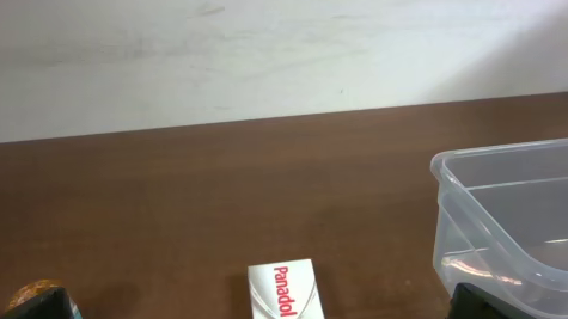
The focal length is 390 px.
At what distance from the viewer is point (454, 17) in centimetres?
58.0

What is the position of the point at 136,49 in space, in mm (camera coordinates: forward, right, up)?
(549, -211, 157)

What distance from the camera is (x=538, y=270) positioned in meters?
0.20

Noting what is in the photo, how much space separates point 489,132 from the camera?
543 mm

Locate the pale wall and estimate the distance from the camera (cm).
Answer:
(240,37), 55.8 cm

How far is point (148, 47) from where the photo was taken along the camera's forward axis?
0.55 metres

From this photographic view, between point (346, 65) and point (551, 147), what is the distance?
34.0cm

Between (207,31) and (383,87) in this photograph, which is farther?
(383,87)

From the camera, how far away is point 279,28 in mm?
558

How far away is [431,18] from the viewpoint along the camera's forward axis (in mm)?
577

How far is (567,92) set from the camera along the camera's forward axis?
655 millimetres

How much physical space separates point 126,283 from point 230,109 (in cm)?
34.2

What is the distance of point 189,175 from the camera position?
1.561ft

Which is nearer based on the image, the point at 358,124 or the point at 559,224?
the point at 559,224

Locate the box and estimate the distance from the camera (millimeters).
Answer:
[287,317], 254 millimeters

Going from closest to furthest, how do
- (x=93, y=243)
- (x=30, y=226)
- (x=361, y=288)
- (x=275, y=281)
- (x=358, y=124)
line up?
(x=275, y=281) < (x=361, y=288) < (x=93, y=243) < (x=30, y=226) < (x=358, y=124)

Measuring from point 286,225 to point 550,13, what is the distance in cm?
52.4

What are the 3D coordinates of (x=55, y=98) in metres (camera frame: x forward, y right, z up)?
(0.567, -0.344, 0.092)

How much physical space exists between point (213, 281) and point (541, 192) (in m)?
0.28
